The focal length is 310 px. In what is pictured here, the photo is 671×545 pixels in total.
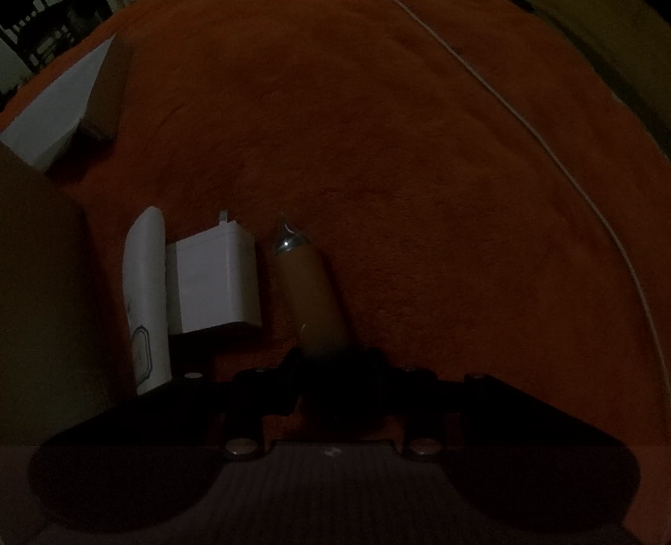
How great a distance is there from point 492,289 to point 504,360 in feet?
0.140

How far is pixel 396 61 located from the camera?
212 millimetres

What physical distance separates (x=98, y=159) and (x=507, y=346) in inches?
14.50

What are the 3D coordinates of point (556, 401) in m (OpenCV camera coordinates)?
(0.145, 0.083, 0.142)

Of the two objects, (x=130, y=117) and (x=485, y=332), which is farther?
(x=130, y=117)

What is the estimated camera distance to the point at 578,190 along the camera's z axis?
0.165 meters

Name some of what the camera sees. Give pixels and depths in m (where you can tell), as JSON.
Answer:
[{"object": "small white box", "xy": [67, 109]}, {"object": "white tube", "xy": [145, 298], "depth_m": 0.142}, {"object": "thin white cord", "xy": [545, 147]}, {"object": "white charger block", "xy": [214, 285], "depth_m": 0.154}]

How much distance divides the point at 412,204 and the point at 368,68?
13.0cm

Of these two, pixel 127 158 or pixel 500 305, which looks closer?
pixel 500 305

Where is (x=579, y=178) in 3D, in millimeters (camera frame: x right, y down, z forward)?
(193, -69, 168)

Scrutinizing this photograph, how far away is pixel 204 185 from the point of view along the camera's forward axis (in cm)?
20.3

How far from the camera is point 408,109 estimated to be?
196 millimetres

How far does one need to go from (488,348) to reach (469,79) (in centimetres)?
20.8

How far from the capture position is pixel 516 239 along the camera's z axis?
0.165m

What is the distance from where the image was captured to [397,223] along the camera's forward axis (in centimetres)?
17.6

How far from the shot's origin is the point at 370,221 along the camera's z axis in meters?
0.178

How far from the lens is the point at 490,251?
0.545 feet

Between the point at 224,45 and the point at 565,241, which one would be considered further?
the point at 224,45
